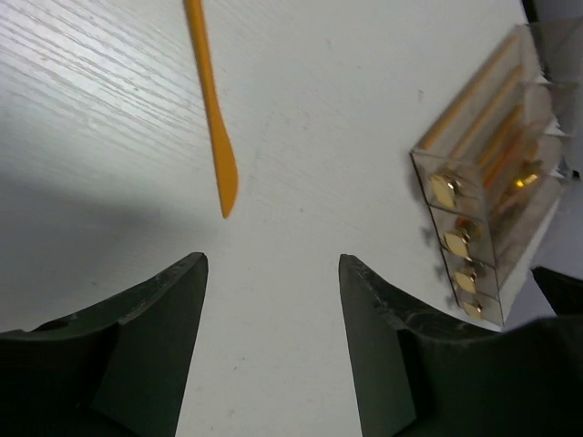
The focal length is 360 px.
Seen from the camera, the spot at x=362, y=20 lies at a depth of 26 centimetres.
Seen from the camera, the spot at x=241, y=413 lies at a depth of 31 centimetres.
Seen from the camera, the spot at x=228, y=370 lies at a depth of 28 centimetres.
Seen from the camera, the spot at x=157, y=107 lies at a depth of 19 centimetres.
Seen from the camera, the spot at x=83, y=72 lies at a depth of 17 centimetres.
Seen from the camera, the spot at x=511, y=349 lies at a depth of 4 centimetres.
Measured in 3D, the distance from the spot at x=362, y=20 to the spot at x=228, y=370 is 29 centimetres.
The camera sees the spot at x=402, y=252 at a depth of 40 centimetres.
